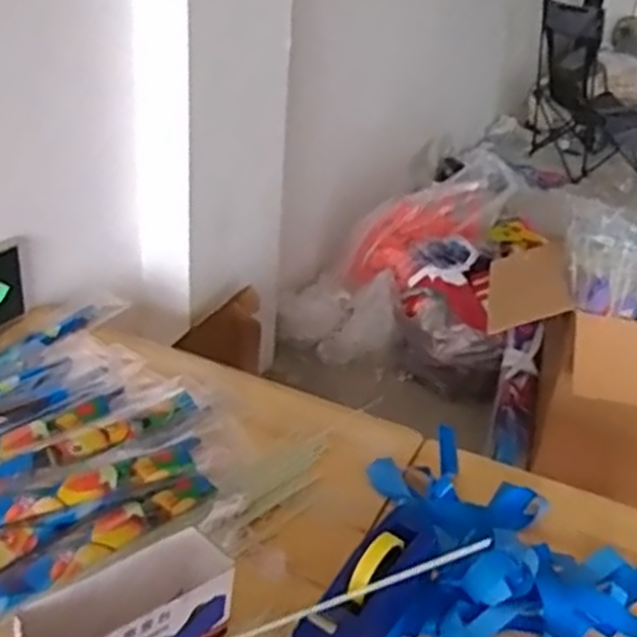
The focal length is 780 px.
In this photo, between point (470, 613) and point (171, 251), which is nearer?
point (470, 613)

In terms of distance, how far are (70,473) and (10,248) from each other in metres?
0.70

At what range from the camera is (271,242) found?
8.221 ft

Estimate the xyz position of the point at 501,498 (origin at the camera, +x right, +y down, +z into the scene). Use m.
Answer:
(0.274, 0.270, 1.166)

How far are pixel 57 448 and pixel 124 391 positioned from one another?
0.686 ft

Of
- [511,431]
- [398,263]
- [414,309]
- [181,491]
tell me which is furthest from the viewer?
[398,263]

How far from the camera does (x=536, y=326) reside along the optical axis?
2.27 metres

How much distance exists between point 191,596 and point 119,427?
0.42 metres

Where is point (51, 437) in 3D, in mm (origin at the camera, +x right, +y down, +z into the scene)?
(-390, 173, 1150)

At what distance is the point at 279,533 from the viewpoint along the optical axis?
1.06 m

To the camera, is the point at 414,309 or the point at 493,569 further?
the point at 414,309

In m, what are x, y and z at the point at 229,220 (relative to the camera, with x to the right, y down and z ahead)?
(-0.252, -0.278, 2.209)

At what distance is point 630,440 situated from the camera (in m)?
1.90

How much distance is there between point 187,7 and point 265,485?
48.70 inches

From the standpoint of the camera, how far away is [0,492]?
101.7 centimetres

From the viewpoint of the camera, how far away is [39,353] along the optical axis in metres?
1.46

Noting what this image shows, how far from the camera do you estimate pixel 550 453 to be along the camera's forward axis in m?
2.06

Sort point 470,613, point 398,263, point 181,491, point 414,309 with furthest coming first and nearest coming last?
point 398,263 > point 414,309 > point 181,491 > point 470,613

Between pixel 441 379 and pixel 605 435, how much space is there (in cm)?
76.6

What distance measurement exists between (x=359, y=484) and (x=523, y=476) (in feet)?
0.87

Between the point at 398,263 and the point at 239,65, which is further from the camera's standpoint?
the point at 398,263

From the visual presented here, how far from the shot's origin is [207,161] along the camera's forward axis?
6.713 feet

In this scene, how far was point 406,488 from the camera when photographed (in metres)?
1.16
